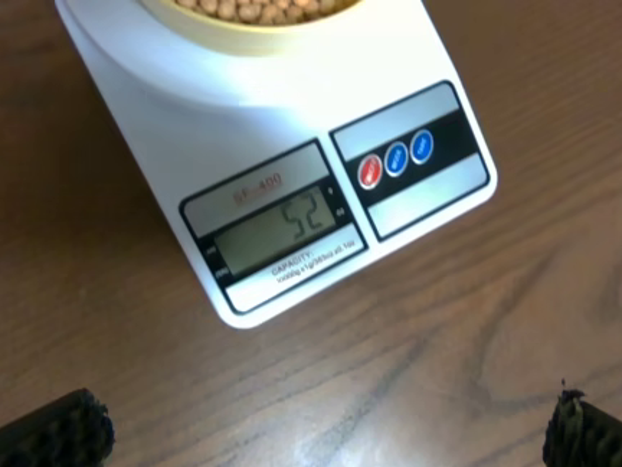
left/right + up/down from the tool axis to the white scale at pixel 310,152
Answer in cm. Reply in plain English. Pointing the fingers straight at the white scale at pixel 310,152 calls for a shift of 1.1 cm left and 2.4 cm up.
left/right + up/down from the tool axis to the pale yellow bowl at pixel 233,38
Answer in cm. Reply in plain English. Pointing the fingers straight at the pale yellow bowl at pixel 233,38 calls for a shift of 3.3 cm left and 7.0 cm up.
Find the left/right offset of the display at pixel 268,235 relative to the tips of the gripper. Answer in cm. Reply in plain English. The lateral move that lines the hand up with the display at pixel 268,235 is 2.9 cm left.
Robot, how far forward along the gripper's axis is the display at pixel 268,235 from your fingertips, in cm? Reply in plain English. In the gripper's forward direction, the gap from the tips to the display at pixel 268,235 measures 11.7 cm.
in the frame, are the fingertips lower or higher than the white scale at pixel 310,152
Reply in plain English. The fingertips are lower in the frame.
